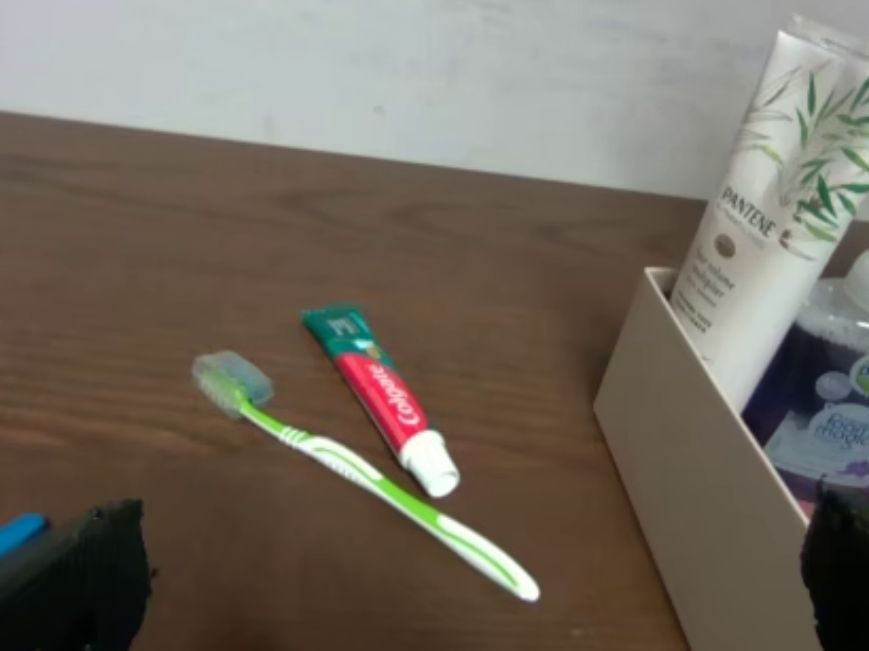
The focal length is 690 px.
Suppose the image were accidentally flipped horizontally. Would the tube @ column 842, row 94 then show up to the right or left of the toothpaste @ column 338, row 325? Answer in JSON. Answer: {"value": "left"}
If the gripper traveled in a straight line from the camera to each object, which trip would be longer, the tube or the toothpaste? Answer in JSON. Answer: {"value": "the toothpaste"}
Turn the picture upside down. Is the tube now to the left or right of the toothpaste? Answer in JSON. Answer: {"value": "left"}
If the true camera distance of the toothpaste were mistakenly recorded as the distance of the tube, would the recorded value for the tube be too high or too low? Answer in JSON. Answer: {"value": "too high"}
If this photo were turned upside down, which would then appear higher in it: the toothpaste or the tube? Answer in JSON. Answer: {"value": "the toothpaste"}
